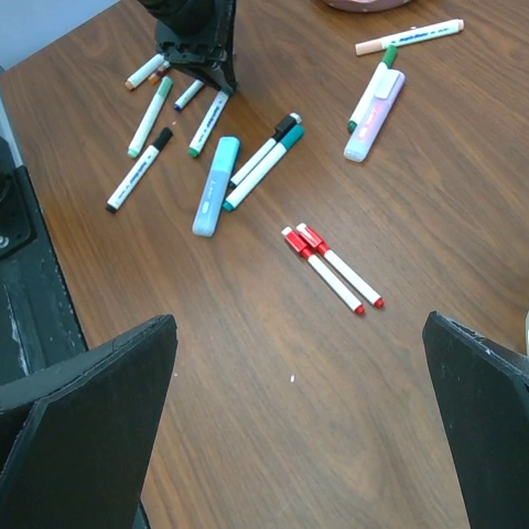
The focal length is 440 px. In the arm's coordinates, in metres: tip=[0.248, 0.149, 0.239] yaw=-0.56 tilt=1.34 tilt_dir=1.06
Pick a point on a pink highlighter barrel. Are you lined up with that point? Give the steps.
Pink highlighter barrel: pixel (358, 146)
Where the gripper would land if it went straight down: (363, 414)
Offset right in the picture ≈ 0.013 m
Offset up in the picture ≈ 0.258 m
Picture right, in the arm's axes = (cos(yaw), sin(yaw)) = (cos(-0.56), sin(-0.56)) = (0.847, -0.531)
Picture up, in the arm's axes = (-sin(yaw), cos(yaw)) = (0.531, 0.847)
Move = offset right × picture right + offset up × picture up = 0.013 × (0.847, -0.531) + 0.258 × (0.531, 0.847) = (0.148, 0.212) m
New position = tip + move = (0.248, 0.149) + (0.148, 0.212) = (0.396, 0.361) m
Length of the move = √(0.148² + 0.212²) = 0.259 m
Lined up (within 0.02 m)? 0.259 ≥ 0.02, so no
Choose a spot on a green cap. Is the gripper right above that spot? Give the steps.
Green cap: pixel (390, 54)
Where the gripper would land if it went straight down: (363, 414)
Offset right in the picture ≈ 0.057 m
Offset up in the picture ≈ 0.386 m
Picture right, in the arm's axes = (cos(yaw), sin(yaw)) = (cos(-0.56), sin(-0.56)) = (0.847, -0.531)
Picture up, in the arm's axes = (-sin(yaw), cos(yaw)) = (0.531, 0.847)
Move = offset right × picture right + offset up × picture up = 0.057 × (0.847, -0.531) + 0.386 × (0.531, 0.847) = (0.253, 0.297) m
New position = tip + move = (0.248, 0.149) + (0.253, 0.297) = (0.501, 0.446) m
Length of the move = √(0.253² + 0.297²) = 0.390 m
Lined up (within 0.02 m)? 0.390 ≥ 0.02, so no
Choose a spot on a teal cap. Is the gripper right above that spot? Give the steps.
Teal cap: pixel (292, 137)
Where the gripper would land if it went straight down: (363, 414)
Offset right in the picture ≈ -0.057 m
Offset up in the picture ≈ 0.287 m
Picture right, in the arm's axes = (cos(yaw), sin(yaw)) = (cos(-0.56), sin(-0.56)) = (0.847, -0.531)
Picture up, in the arm's axes = (-sin(yaw), cos(yaw)) = (0.531, 0.847)
Move = offset right × picture right + offset up × picture up = -0.057 × (0.847, -0.531) + 0.287 × (0.531, 0.847) = (0.104, 0.273) m
New position = tip + move = (0.248, 0.149) + (0.104, 0.273) = (0.352, 0.422) m
Length of the move = √(0.104² + 0.273²) = 0.292 m
Lined up (within 0.02 m)? 0.292 ≥ 0.02, so no
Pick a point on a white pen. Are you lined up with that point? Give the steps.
White pen: pixel (151, 153)
Where the gripper would land if it went straight down: (363, 414)
Offset right in the picture ≈ -0.230 m
Offset up in the picture ≈ 0.299 m
Picture right, in the arm's axes = (cos(yaw), sin(yaw)) = (cos(-0.56), sin(-0.56)) = (0.847, -0.531)
Picture up, in the arm's axes = (-sin(yaw), cos(yaw)) = (0.531, 0.847)
Move = offset right × picture right + offset up × picture up = -0.230 × (0.847, -0.531) + 0.299 × (0.531, 0.847) = (-0.036, 0.375) m
New position = tip + move = (0.248, 0.149) + (-0.036, 0.375) = (0.212, 0.524) m
Length of the move = √((-0.036)² + 0.375²) = 0.377 m
Lined up (within 0.02 m)? 0.377 ≥ 0.02, so no
